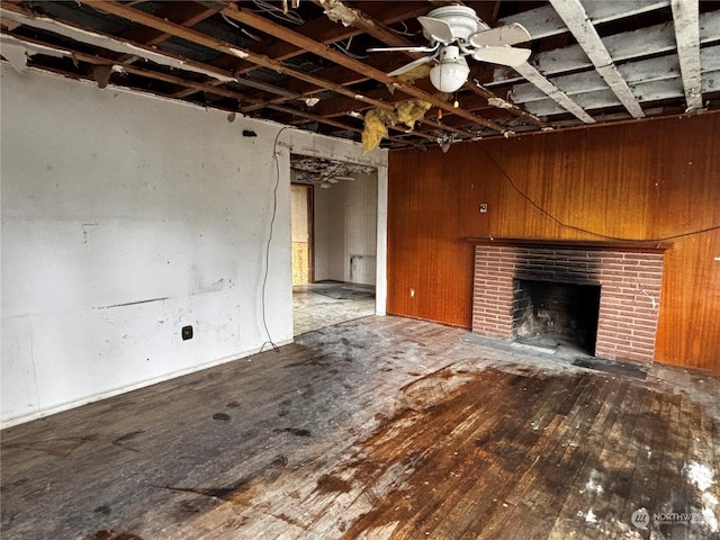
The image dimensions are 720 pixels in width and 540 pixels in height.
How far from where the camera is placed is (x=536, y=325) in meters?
5.26

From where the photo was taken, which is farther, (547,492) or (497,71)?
(497,71)

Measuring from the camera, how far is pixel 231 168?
4031 millimetres

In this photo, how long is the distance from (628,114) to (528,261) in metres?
1.79

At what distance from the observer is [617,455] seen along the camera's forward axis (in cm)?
249

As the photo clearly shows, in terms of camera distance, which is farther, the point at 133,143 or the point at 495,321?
the point at 495,321

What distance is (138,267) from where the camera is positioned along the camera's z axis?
3.41 metres

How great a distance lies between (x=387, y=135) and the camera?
4.65 metres

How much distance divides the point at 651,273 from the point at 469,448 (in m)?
2.89

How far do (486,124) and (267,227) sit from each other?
102 inches

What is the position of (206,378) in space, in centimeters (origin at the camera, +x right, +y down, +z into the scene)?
(-144, 102, 371)

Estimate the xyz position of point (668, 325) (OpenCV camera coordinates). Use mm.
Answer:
(3185, 574, 4082)

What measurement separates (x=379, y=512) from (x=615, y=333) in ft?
11.5

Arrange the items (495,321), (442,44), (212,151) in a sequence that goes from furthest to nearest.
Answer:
1. (495,321)
2. (212,151)
3. (442,44)

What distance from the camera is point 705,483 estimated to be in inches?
87.0

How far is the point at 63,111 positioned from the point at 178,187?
3.18 ft

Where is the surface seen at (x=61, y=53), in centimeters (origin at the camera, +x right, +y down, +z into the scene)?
(-190, -138, 252)

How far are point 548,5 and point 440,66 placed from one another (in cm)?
68

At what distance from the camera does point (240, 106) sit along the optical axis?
3.75 meters

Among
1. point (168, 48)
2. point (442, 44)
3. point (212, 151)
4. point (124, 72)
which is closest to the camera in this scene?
point (442, 44)

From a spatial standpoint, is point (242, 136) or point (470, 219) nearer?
point (242, 136)

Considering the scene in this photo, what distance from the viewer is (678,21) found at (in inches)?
82.3

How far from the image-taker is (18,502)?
2057 mm
